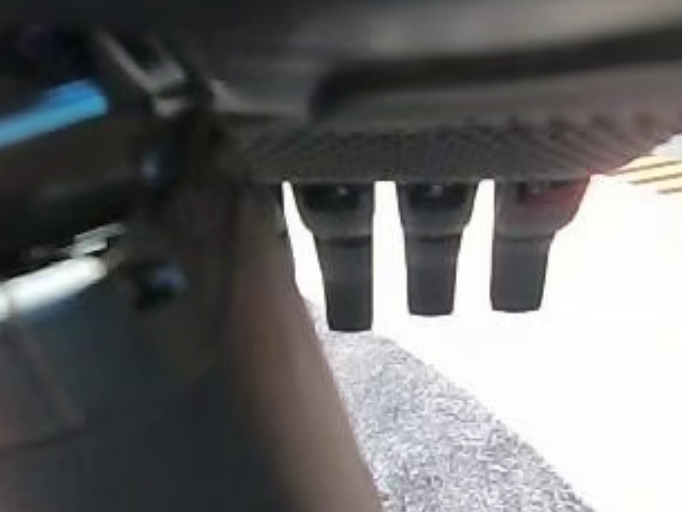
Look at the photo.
For this image, determine the depth of the spot at pixel 450,81.
Answer: 57 millimetres
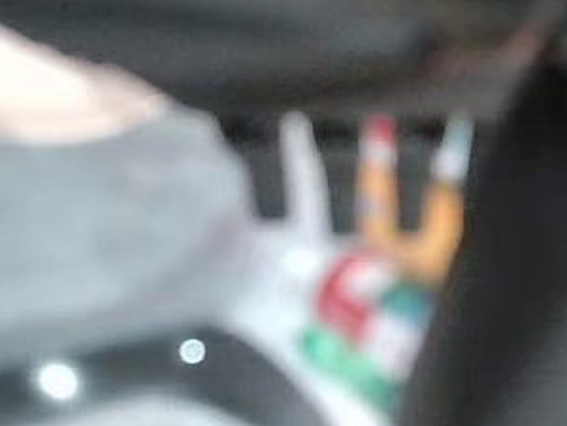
For this image, determine the depth of the spot at pixel 127,393.
Answer: 721 millimetres
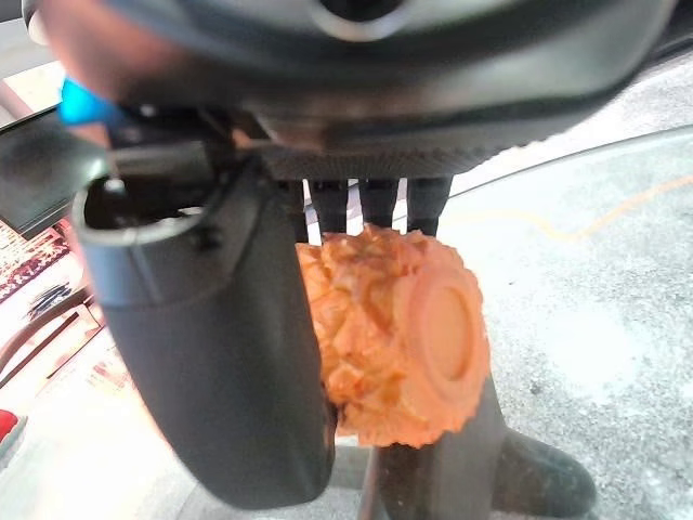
For this image, determine the depth of the spot at pixel 456,364.
Answer: 99 millimetres
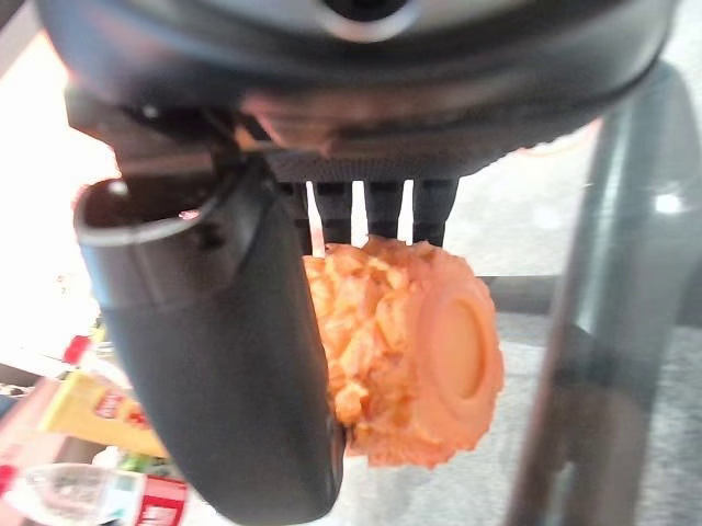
For this image, determine the depth of the spot at pixel 92,213.
Answer: 48 millimetres
